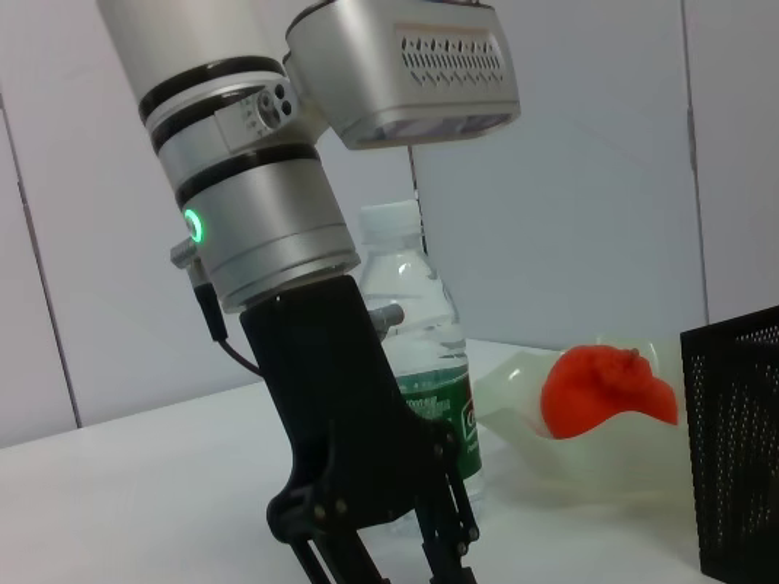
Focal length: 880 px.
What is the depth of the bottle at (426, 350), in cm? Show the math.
True size ≈ 17.0 cm
Opposite edges: (375, 207), (481, 503)
Size in the image = √((481 - 375)² + (503 - 207)²) = 314 px
Distance = focal length × true size / size in the image = 880 × 17.0 / 314 = 47.6 cm
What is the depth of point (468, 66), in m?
0.303
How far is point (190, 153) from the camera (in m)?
0.306
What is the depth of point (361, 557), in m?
0.318
